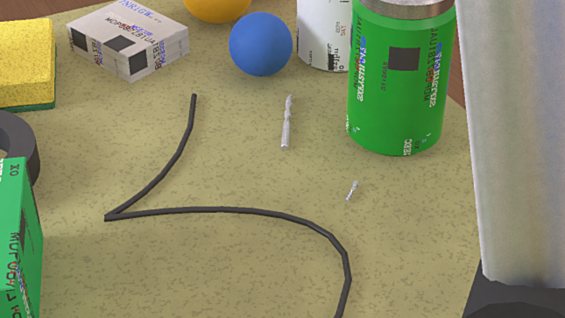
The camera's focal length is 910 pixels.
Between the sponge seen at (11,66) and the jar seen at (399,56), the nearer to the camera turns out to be the jar.
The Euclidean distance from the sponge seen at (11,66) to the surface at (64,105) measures 54 millimetres.
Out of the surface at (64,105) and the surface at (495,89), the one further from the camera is the surface at (64,105).
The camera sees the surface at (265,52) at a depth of 781 millimetres.
